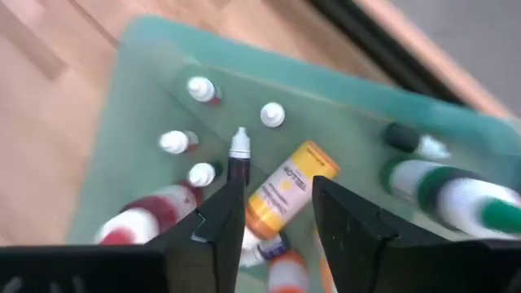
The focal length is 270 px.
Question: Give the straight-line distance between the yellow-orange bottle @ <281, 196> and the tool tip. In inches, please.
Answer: ~3.5 inches

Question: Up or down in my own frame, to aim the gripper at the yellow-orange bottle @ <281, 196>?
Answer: down

